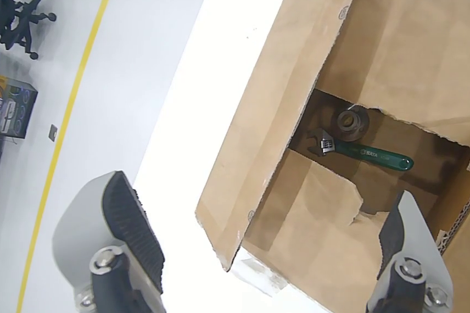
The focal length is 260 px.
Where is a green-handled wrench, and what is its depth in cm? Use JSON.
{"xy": [326, 144], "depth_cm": 39.1}
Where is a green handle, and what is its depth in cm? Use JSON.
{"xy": [377, 156], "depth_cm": 36.2}
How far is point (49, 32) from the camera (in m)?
2.130
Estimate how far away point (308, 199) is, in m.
0.255
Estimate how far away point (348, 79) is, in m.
0.274
